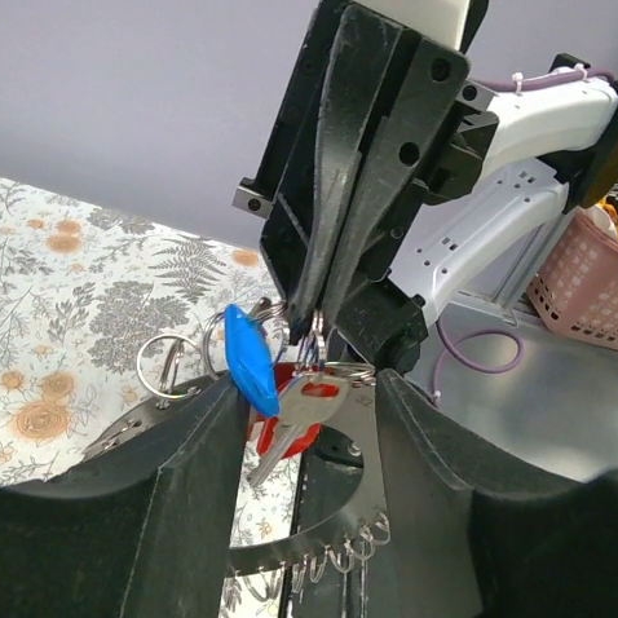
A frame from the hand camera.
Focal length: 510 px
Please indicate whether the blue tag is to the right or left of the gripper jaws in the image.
left
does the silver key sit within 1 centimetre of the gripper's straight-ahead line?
No
